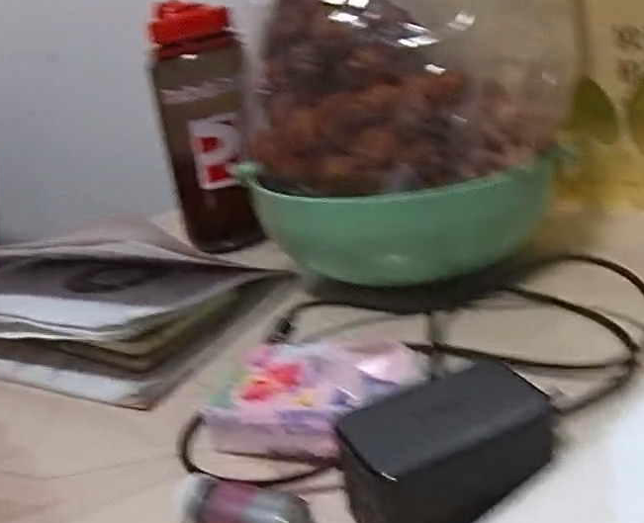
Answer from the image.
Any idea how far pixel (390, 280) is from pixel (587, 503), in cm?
19.2 centimeters
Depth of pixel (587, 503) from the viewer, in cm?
20.5 centimeters
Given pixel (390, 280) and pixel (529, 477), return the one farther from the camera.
pixel (390, 280)
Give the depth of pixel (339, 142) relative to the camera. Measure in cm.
37.1 centimeters
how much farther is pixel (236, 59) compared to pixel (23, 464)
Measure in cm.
15.4 centimeters
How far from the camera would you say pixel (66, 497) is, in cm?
28.4 centimeters
